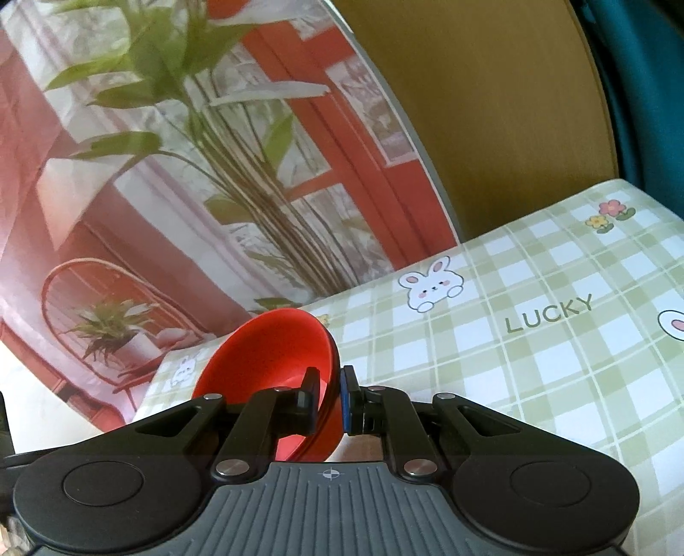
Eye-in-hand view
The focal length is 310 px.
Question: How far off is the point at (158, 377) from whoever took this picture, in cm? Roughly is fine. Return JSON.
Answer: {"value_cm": 61}

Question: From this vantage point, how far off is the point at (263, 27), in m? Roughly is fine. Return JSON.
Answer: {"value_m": 0.27}

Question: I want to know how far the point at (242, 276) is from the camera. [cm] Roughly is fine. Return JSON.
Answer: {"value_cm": 54}

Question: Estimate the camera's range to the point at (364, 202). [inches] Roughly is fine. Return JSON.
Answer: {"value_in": 17}

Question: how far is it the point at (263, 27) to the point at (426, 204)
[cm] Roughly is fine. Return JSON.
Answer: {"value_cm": 32}

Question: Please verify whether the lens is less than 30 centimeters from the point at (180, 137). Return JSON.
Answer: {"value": false}

